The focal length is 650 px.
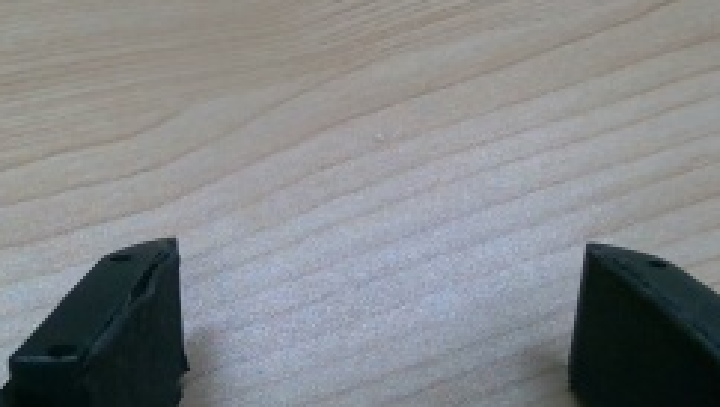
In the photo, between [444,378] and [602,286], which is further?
[444,378]

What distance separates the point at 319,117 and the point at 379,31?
0.03m

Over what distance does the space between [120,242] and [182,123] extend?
0.098 ft

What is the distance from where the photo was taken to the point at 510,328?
11.3 cm

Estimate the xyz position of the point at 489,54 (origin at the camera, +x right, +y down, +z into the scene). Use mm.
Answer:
(28, -33, 149)

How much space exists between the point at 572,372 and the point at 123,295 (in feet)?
0.23

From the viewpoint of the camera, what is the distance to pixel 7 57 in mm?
140

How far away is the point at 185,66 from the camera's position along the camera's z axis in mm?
142

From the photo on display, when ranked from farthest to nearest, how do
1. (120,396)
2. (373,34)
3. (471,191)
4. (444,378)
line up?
(373,34) > (471,191) > (444,378) > (120,396)

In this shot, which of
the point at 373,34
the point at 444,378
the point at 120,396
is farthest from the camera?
the point at 373,34

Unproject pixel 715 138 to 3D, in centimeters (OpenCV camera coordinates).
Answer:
(7.3, -1.3, 13.9)

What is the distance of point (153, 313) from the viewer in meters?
0.08

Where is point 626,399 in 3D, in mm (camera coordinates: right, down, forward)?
(31, 23, 77)

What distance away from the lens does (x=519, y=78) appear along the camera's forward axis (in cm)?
14.5

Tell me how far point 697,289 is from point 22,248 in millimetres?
108

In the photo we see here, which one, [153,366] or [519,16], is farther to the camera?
[519,16]

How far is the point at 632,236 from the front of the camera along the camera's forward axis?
0.408ft

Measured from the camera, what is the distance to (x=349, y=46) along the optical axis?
0.15 meters

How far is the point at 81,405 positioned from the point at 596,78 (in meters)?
0.12

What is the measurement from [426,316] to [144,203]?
0.06m

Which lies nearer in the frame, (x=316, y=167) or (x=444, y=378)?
(x=444, y=378)

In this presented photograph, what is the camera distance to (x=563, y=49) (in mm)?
151

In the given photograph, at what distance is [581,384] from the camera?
0.10 meters
